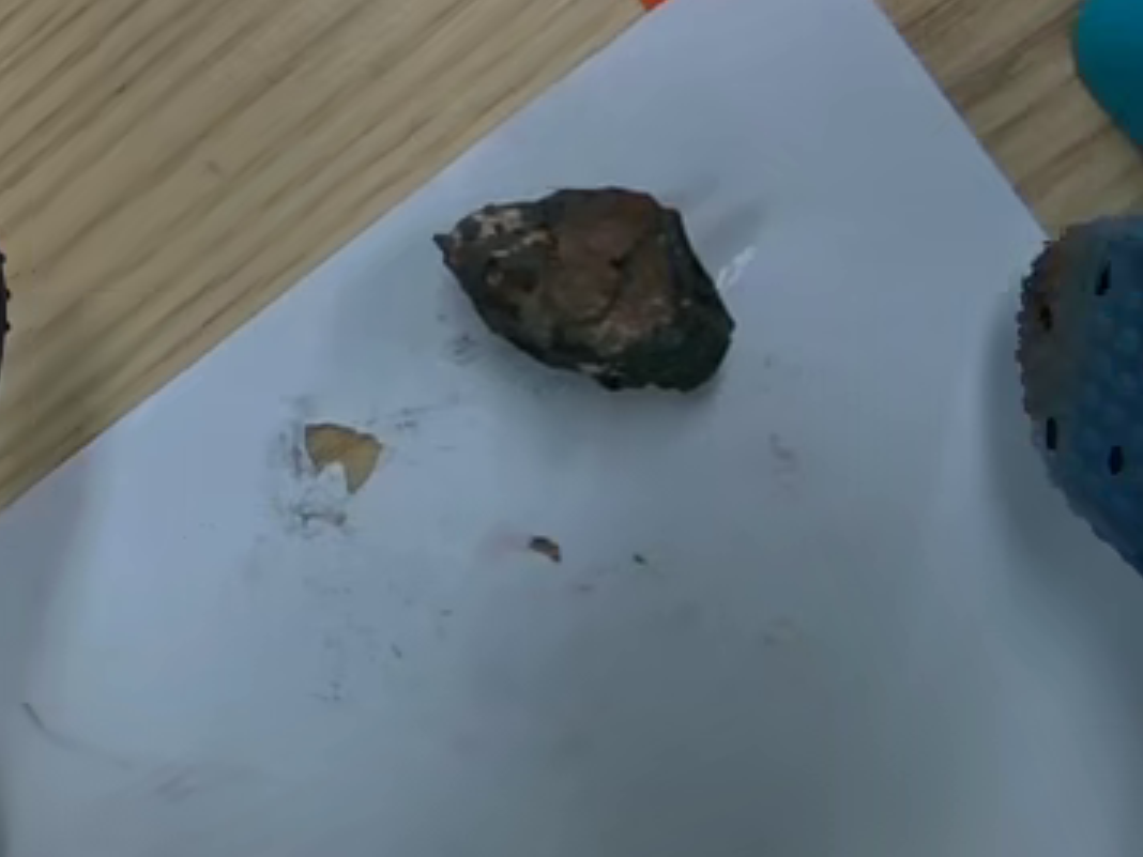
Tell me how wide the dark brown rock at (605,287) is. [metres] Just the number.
0.018
